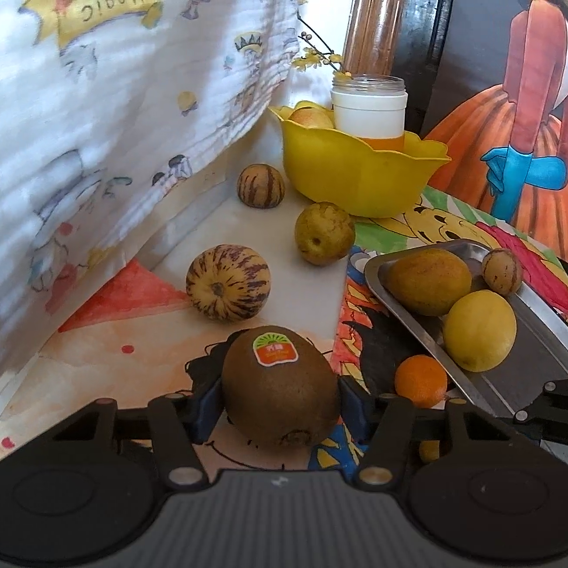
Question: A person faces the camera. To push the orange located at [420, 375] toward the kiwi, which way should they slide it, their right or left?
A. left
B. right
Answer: B

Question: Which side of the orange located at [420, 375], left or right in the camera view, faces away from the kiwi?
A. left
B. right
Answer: B

